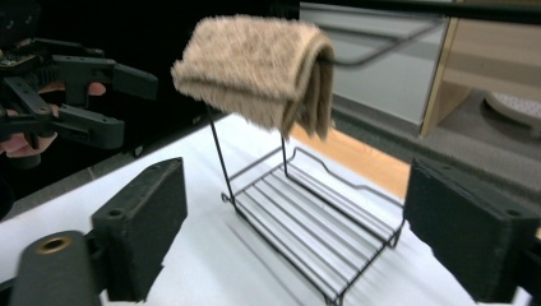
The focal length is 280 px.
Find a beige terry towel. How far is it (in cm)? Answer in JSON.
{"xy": [249, 69], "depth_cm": 16.6}
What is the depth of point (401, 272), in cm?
32.1
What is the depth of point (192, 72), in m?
0.19
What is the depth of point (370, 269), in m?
0.33
